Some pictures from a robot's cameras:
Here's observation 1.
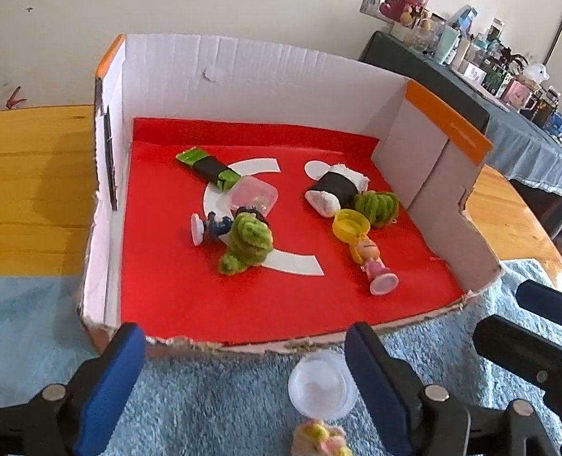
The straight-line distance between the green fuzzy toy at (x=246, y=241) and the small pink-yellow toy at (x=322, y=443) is 4.8 in.
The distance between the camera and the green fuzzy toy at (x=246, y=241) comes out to 7.6 in.
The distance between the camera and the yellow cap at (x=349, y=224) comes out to 10.6 in.
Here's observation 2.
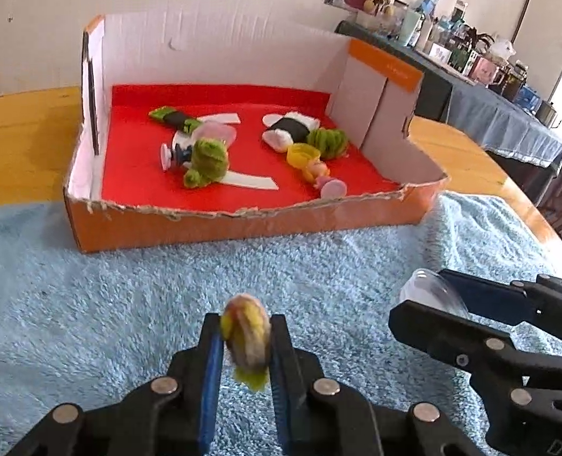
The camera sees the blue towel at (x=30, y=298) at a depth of 5.6 in.
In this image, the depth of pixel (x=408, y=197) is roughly 8.9 in.
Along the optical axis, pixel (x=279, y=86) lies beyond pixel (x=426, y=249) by 3.9 in.
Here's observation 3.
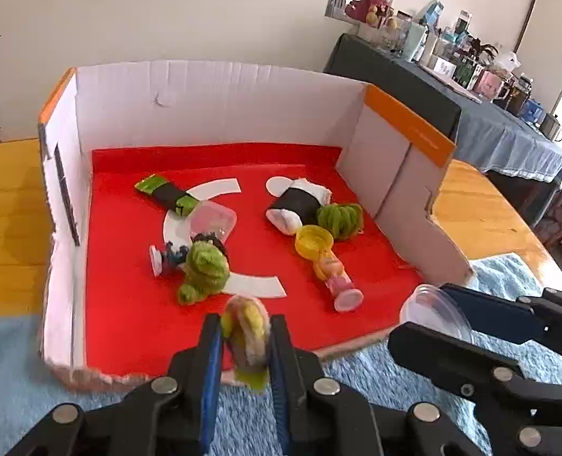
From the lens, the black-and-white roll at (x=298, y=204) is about 11.0 in away.
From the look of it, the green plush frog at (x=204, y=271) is 7.4 in from the camera.
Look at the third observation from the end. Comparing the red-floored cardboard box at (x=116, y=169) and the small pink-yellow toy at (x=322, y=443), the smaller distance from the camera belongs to the small pink-yellow toy.
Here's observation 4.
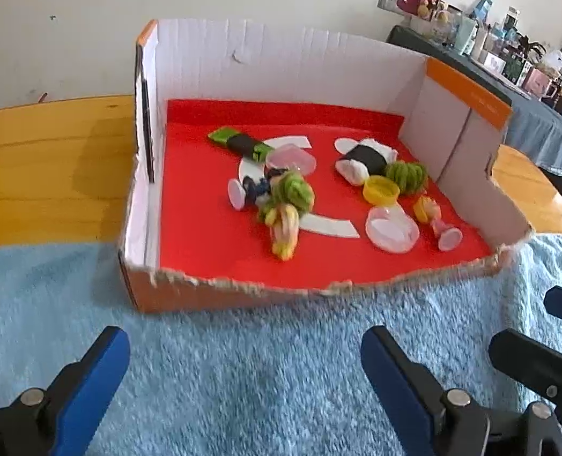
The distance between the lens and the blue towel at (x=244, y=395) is 5.6 in.
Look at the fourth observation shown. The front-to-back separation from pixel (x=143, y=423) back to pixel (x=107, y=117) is 7.4 in.
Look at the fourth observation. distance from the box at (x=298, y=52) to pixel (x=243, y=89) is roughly 2.5 in
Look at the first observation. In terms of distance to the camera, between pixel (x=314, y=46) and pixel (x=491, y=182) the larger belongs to pixel (x=314, y=46).
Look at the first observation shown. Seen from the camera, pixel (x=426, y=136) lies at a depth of 11.4 in.
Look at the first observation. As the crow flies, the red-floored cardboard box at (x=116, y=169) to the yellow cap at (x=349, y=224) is 7.3 in.
